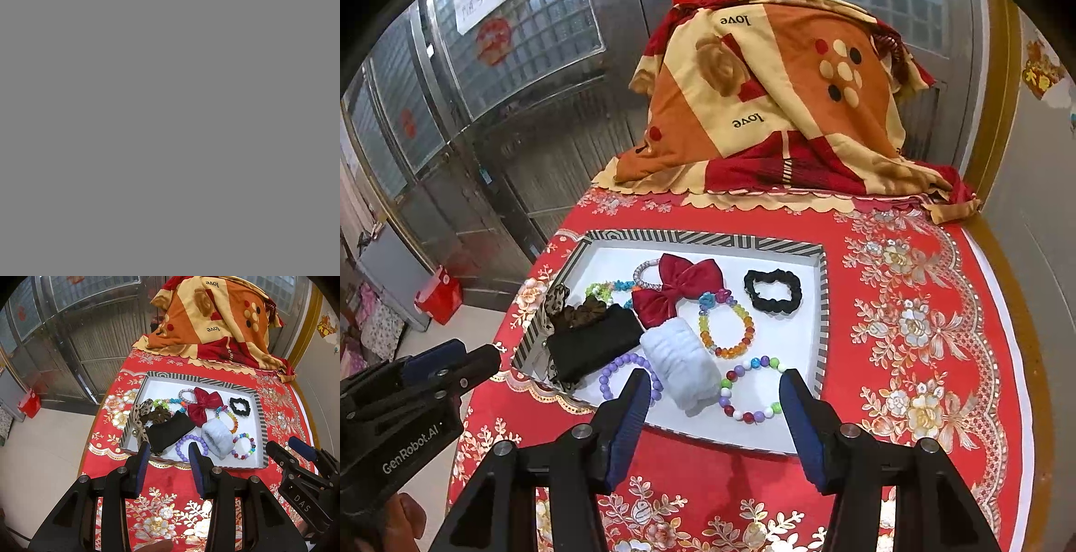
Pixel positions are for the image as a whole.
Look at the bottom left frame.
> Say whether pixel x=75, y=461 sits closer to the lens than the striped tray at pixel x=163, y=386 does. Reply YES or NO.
NO
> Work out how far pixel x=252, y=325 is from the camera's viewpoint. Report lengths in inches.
Close to 15.0 in.
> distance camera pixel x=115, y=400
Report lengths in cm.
Roughly 34.0 cm from the viewpoint.
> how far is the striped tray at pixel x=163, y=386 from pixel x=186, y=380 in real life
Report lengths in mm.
Roughly 67 mm.
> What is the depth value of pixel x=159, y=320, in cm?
The depth is 57.8 cm.
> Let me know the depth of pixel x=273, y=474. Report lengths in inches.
8.9 in.
